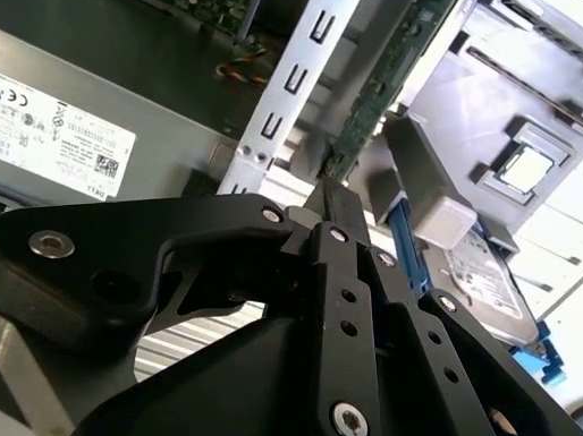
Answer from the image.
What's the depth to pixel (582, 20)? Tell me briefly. About 12.3 in.
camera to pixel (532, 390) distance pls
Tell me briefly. 3.6 in or so.
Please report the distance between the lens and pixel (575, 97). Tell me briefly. Somewhere near 13.2 in.
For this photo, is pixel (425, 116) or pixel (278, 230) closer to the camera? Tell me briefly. Pixel (278, 230), it seems.
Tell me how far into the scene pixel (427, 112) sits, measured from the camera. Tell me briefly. Somewhere near 13.7 in.
